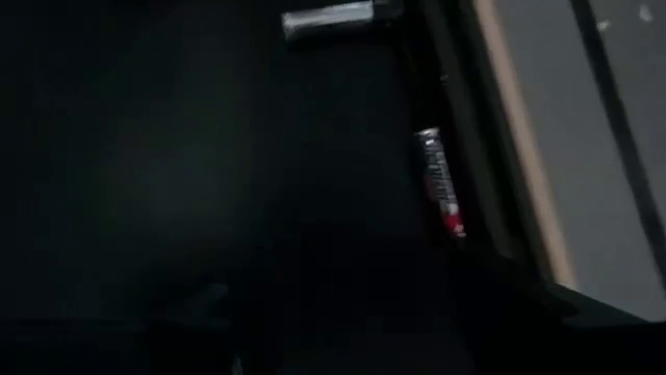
Operator: Which way, and how far, should the hand shift sideways to be centered on the reddish battery at pixel <440, 179>?
Options: 27 millimeters to the right | 27 millimeters to the left
Robot: 27 millimeters to the right
Operator: how far forward must the claw go to be level with the reddish battery at pixel <440, 179>
(Unit: mm)
Robot: 18 millimeters
